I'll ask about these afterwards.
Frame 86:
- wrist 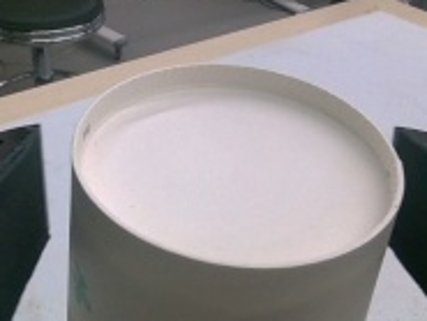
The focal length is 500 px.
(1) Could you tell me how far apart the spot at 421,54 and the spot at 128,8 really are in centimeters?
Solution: 184.3 centimetres
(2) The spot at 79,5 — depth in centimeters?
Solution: 116.0 centimetres
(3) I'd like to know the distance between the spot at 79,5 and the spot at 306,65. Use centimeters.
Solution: 78.6 centimetres
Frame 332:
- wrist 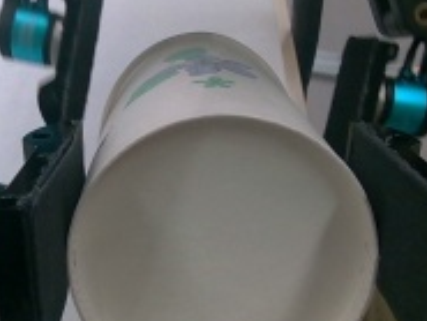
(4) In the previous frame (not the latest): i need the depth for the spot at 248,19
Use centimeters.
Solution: 225.3 centimetres
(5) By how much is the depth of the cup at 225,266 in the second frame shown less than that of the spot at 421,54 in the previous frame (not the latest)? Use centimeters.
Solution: 51.8 centimetres
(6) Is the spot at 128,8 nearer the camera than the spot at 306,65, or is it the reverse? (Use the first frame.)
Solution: the spot at 306,65
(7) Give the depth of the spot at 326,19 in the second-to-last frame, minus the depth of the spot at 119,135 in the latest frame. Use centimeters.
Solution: 60.1 centimetres
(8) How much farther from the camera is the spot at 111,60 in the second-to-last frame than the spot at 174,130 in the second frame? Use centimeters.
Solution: 170.8 centimetres
